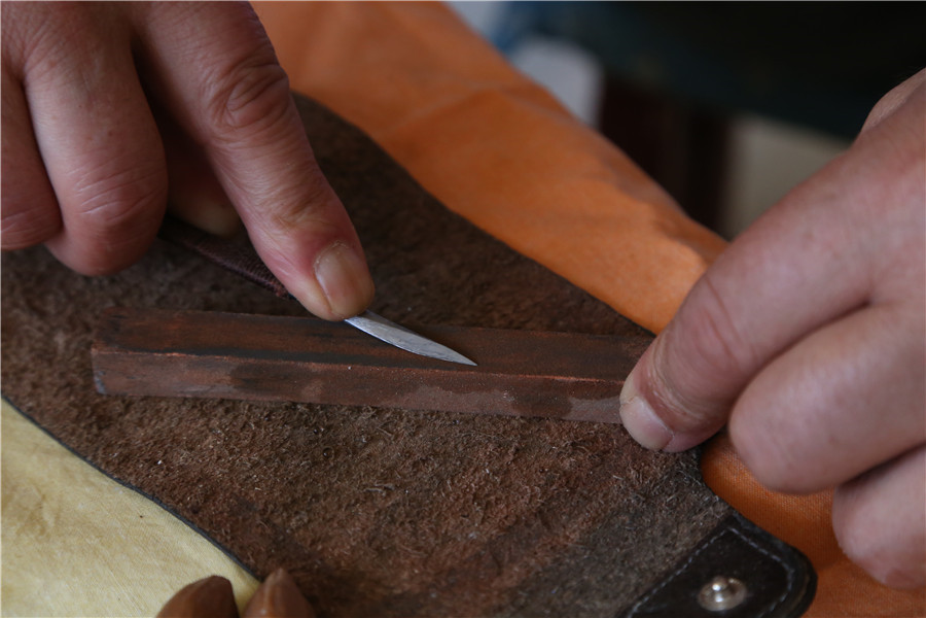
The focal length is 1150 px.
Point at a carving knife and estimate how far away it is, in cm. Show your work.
Pixel: (261, 277)
Edges: (163, 225), (474, 364)
Size in pixels = √((474 - 163)² + (364 - 225)²) = 341 px
Actual size ≈ 5.8 cm
Distance = focal length × actual size / size in pixels = 1150 × 5.8 / 341 = 19.6 cm
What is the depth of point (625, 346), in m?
0.178
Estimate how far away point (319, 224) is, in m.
0.186
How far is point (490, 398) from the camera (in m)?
0.174
